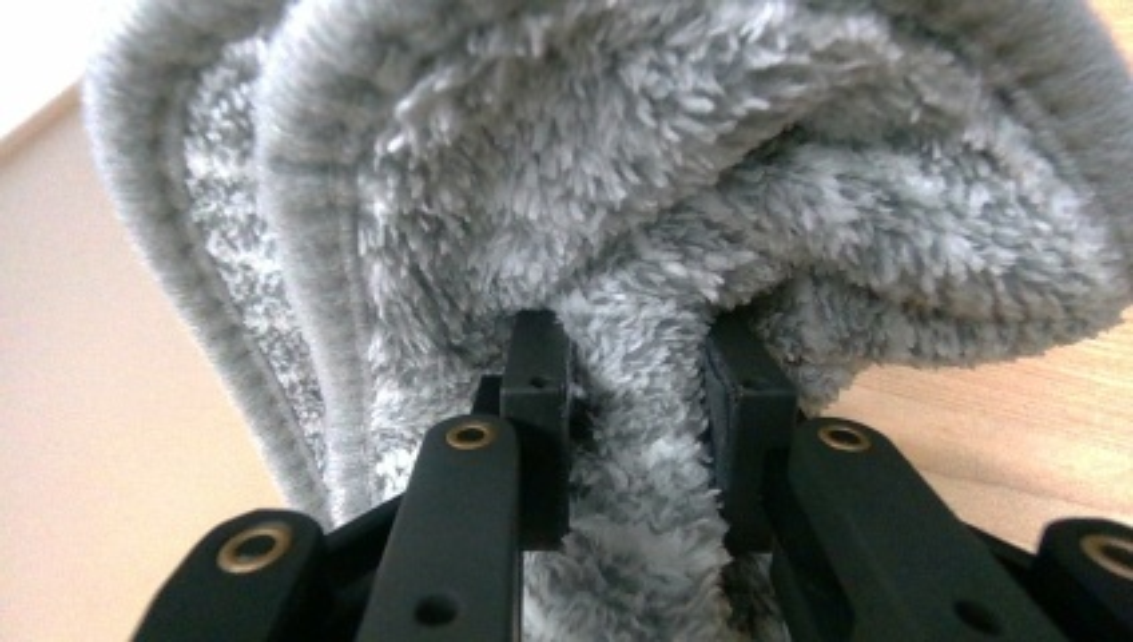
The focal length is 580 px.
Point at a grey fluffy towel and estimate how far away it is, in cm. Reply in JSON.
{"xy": [642, 172], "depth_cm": 7.7}
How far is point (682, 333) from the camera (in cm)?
8.6
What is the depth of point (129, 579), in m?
0.232
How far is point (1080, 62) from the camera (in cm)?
6.6
